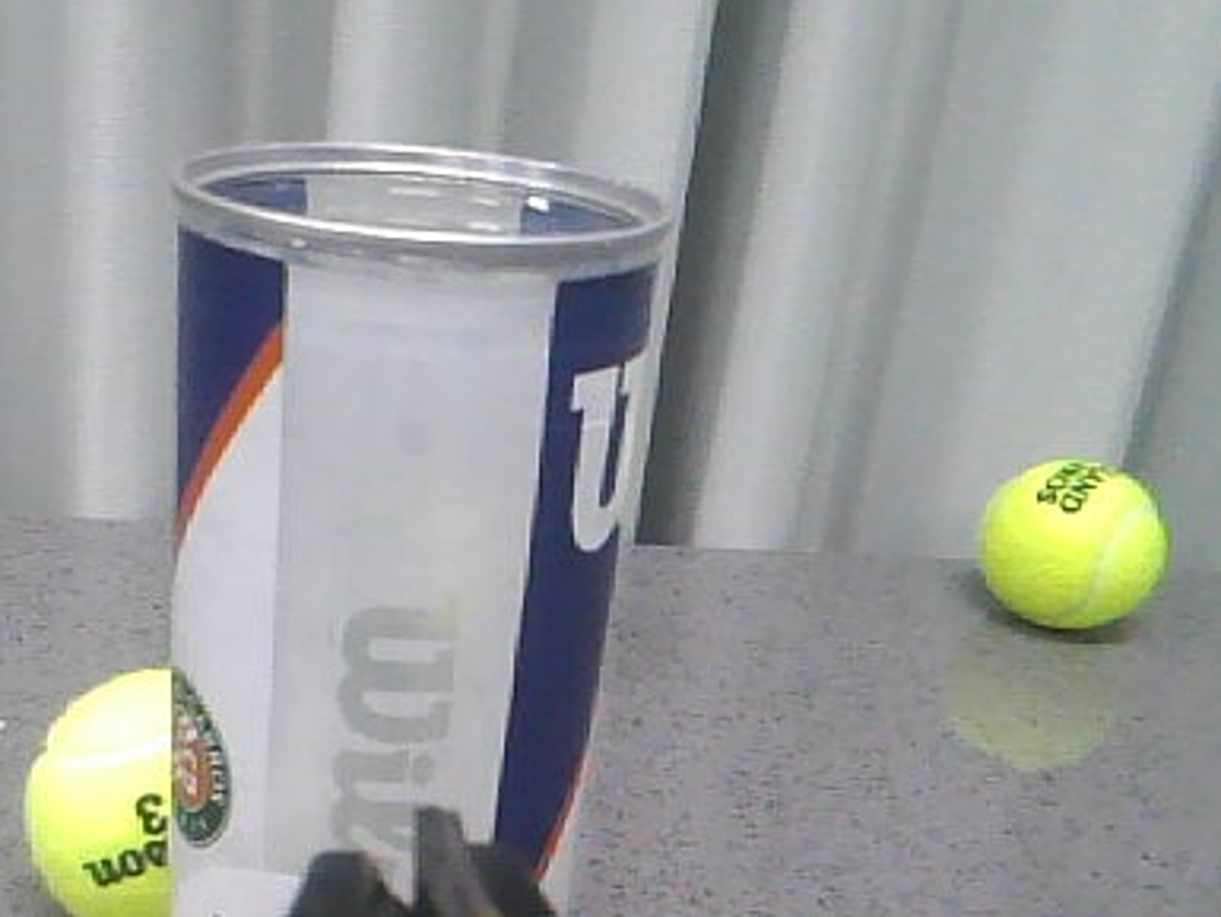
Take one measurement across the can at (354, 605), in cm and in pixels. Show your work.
Real size ≈ 6.9 cm
Opposite edges: (174, 603), (608, 608)
Size in pixels = √((608 − 174)² + (608 − 603)²) = 434 px
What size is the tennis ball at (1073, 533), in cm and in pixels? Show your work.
Real size ≈ 6.4 cm
Opposite edges: (1073, 461), (1073, 626)
Size in pixels = 626 − 461 = 165 px
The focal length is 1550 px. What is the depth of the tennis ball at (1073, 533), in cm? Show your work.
Depth = focal length × real size / size in pixels = 1550 × 6.4 / 165 = 60.1 cm
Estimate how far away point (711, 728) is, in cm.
52.8
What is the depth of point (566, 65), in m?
0.61
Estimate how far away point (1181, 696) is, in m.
0.58
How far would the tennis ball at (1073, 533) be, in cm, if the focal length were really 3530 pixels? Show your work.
Depth = focal length × real size / size in pixels = 3530 × 6.4 / 165 = 136.9 cm
